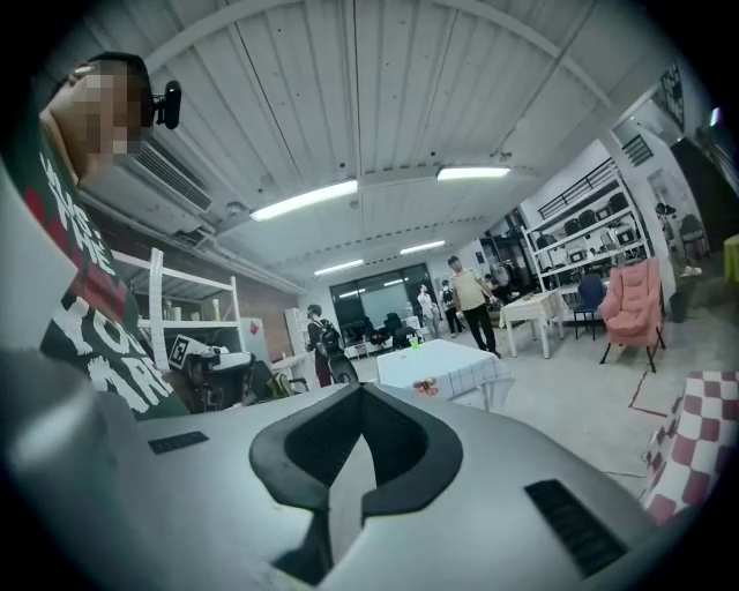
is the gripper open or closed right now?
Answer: It's partly open, with a narrow gap between the jaws.
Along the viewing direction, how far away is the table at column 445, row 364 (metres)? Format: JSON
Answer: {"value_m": 0.87}
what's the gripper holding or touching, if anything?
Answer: nothing
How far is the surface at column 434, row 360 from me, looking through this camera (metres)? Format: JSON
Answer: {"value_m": 0.99}
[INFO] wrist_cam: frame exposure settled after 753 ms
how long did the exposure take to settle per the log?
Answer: It took 753 ms to settle.
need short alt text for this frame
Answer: Fisheye wrist view of a workshop with people and tables
